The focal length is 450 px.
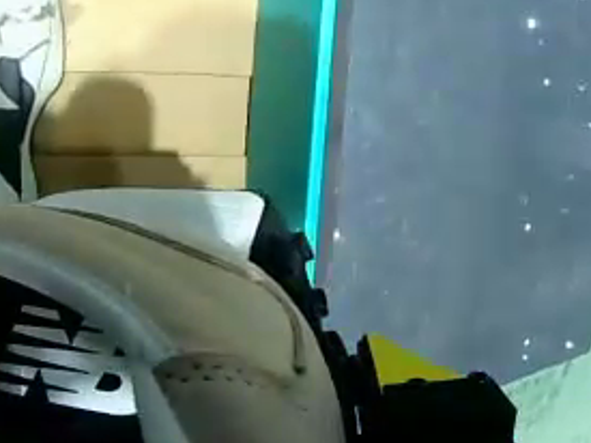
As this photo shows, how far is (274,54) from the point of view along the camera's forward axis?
0.313 metres

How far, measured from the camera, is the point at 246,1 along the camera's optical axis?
344 mm

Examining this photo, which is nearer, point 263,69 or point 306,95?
point 306,95

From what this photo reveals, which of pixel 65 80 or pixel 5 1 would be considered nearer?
pixel 5 1

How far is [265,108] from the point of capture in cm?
33.3

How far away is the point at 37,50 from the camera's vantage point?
0.269m

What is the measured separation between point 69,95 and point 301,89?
194 millimetres

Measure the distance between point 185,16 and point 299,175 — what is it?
174 millimetres

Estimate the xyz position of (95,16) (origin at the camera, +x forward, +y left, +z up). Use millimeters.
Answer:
(311, 162, 158)

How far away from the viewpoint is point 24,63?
261 millimetres

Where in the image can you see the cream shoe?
[168,398]

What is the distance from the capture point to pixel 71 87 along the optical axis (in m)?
0.322

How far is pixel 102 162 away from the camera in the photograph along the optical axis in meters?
0.348

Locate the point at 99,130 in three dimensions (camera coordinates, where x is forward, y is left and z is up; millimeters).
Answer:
(340, 159, 70)

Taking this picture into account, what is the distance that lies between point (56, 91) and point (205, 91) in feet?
0.406

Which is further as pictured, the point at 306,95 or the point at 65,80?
the point at 65,80

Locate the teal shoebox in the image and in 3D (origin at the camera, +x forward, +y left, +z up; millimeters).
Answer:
(321, 3), at (237, -13, 123)

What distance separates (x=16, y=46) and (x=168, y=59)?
0.419ft

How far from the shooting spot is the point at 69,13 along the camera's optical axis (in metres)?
0.303
